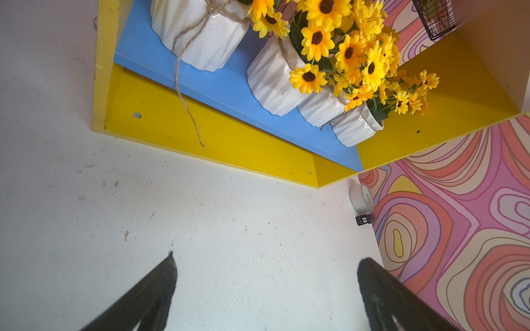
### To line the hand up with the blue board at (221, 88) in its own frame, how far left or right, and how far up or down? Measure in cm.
5.5 centimetres left; 6.1 centimetres up

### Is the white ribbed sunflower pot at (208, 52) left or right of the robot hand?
left

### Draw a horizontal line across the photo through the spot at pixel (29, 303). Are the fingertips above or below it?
above

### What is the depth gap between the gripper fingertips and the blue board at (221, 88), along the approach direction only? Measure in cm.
~18.0 centimetres

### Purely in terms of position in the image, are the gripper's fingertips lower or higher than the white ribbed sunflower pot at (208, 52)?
lower

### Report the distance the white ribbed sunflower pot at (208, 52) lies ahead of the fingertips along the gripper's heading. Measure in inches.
~6.3 inches

